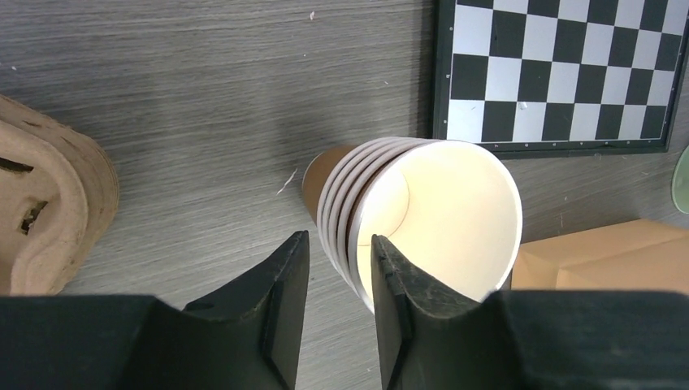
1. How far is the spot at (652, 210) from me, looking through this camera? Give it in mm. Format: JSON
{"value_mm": 445}
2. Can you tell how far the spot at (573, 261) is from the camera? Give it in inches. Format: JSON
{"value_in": 13.1}
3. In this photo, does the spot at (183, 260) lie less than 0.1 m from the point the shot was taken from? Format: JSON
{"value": false}
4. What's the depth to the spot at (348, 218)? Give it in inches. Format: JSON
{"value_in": 6.0}
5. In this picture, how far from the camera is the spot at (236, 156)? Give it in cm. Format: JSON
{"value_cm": 25.6}
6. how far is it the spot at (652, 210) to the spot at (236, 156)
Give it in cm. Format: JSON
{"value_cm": 51.3}
